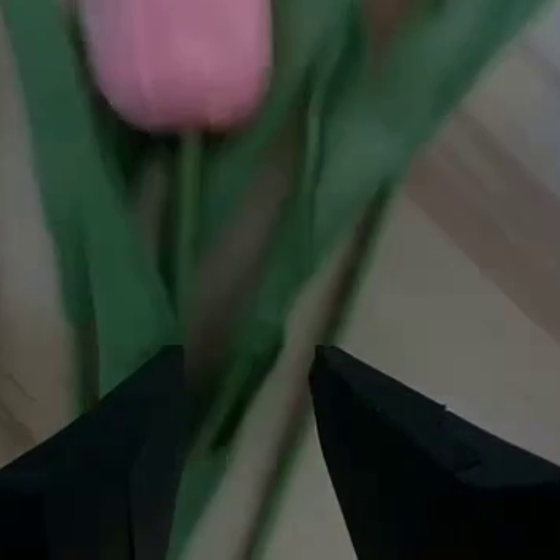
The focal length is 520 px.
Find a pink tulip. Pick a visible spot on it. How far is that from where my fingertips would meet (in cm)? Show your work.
Where the fingertips would meet: at (255, 365), depth: about 10.9 cm
Pink tulip: at (174, 57), depth: about 9.7 cm
Forward = object depth - fingertip depth = 9.7 - 10.9 = -1.2 cm
Right of the fingertips: about -1.6 cm
Down from the fingertips: about -6.0 cm
Straight-line distance = sqrt(forward^2 + right^2 + down^2) = sqrt((-1.2)^2 + (-1.6)^2 + (-6.0)^2) = 6.3 cm
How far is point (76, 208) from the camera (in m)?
0.120
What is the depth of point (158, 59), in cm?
9.7
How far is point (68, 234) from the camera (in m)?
0.122
